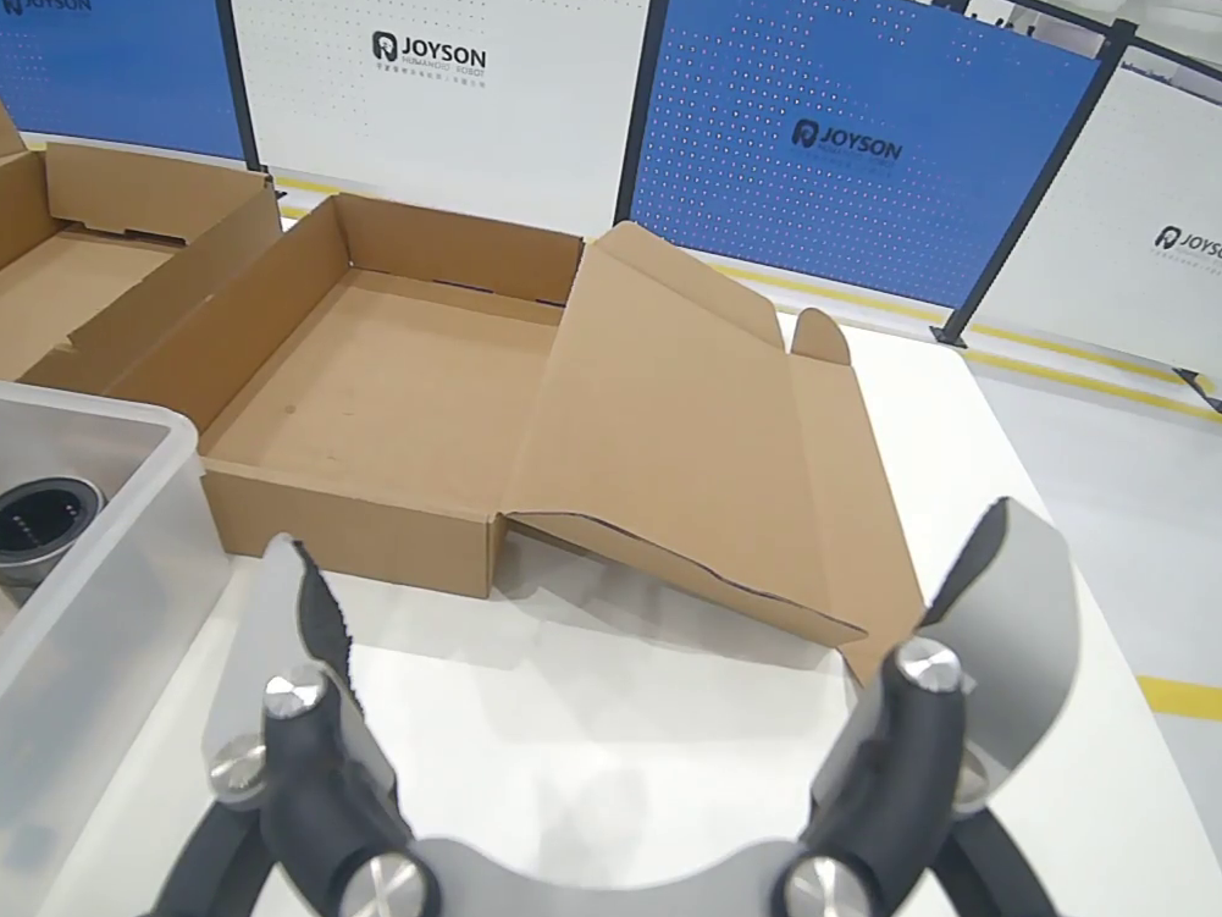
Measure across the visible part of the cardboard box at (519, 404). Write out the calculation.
Actual span ~ 48.2 cm
Endpoints: (167, 333), (884, 479)
Span in the image = sqrt((884 - 167)**2 + (479 - 333)**2) = 732 px
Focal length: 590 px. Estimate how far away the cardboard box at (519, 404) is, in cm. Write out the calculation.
Depth = focal length * actual span / span in the image = 590 * 48.2 / 732 = 38.8 cm
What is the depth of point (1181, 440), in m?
2.172
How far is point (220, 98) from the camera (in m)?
2.110
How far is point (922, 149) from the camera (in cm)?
199.8
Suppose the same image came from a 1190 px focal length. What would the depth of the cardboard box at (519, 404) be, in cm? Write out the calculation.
Depth = focal length * actual span / span in the image = 1190 * 48.2 / 732 = 78.4 cm
